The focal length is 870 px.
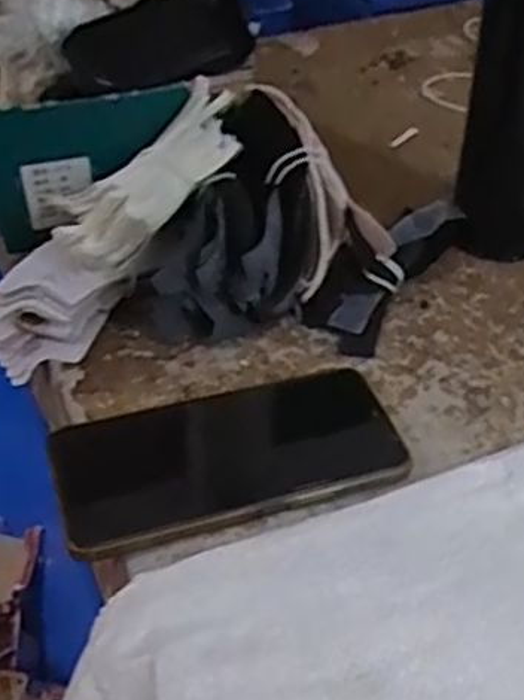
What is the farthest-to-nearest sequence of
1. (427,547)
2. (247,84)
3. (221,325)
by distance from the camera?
(247,84) > (221,325) > (427,547)

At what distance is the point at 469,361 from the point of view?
48.7 centimetres

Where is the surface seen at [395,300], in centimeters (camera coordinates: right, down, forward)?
(8.1, -3.0, 52.4)

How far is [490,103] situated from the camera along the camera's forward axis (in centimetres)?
51.7

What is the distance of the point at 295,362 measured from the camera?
19.16 inches

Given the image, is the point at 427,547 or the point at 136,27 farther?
the point at 136,27

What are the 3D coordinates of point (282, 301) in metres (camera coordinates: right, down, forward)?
(0.012, -0.028, 0.498)

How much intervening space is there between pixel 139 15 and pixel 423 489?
12.92 inches

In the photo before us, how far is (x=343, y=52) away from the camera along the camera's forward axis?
82.7 centimetres

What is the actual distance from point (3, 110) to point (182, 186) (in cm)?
11.4

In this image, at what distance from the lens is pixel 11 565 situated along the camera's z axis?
52.9 cm

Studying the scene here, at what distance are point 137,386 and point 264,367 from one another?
0.07 meters

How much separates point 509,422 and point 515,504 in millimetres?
62

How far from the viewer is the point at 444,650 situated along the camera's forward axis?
0.35 meters

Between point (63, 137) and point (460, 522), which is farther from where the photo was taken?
point (63, 137)

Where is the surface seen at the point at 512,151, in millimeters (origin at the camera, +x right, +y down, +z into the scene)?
(154, -122, 525)

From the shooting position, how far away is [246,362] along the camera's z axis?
0.48 meters

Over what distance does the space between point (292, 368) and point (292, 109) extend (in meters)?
0.17

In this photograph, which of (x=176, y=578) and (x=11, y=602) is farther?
(x=11, y=602)

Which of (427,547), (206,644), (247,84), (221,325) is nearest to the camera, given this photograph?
(206,644)

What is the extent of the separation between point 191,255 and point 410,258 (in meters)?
0.15

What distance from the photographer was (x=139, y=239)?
48.8 cm

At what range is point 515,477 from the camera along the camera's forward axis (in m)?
0.41
